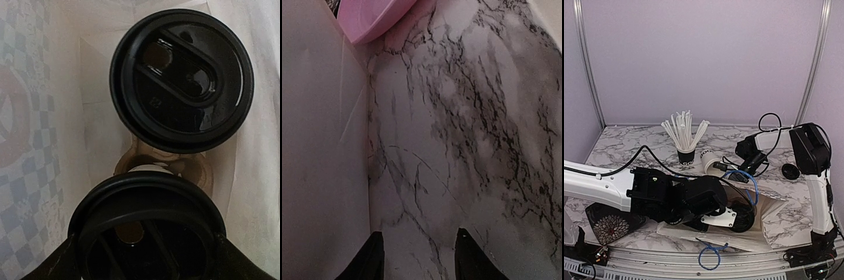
Operator: Distance of the spot at pixel x=247, y=261 from the lens, in centimeters? Round it.
Robot: About 6 cm
Operator: How far does the spot at pixel x=81, y=265 lie from the point of view of this shot, in centimeters? Round it.
Robot: About 8 cm
Operator: From this vantage point, how far off is the held cup near x=146, y=204, in centimeters? Round it.
Robot: About 8 cm
Operator: From this vantage point, how far off is the spot at pixel x=212, y=255, in centimeters? Round it.
Robot: About 7 cm
